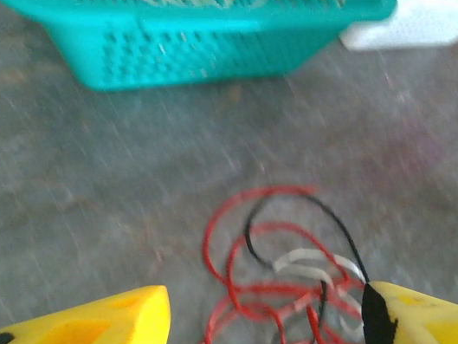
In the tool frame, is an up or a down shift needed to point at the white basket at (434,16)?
up

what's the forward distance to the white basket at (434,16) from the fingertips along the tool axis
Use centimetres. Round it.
30 cm

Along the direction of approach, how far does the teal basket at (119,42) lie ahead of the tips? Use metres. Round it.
0.14 m

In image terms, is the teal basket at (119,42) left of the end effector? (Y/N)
Y

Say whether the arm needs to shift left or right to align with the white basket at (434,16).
right

